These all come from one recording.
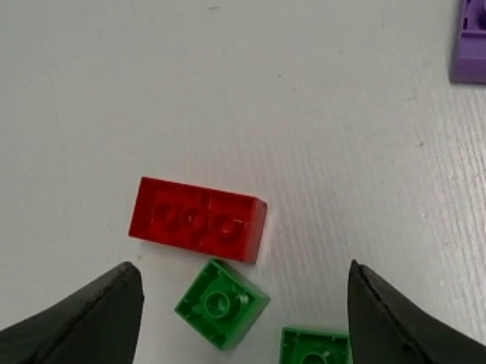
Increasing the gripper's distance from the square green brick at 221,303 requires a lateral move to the right.
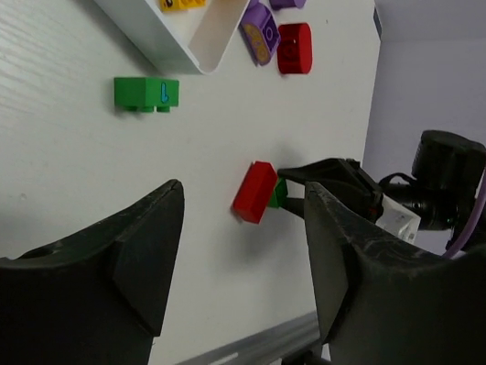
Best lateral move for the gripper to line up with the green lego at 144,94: left.
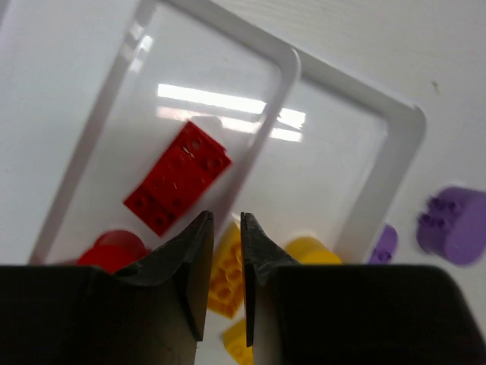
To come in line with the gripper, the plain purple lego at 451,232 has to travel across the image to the left.
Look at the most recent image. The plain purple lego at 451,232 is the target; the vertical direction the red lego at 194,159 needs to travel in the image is down.
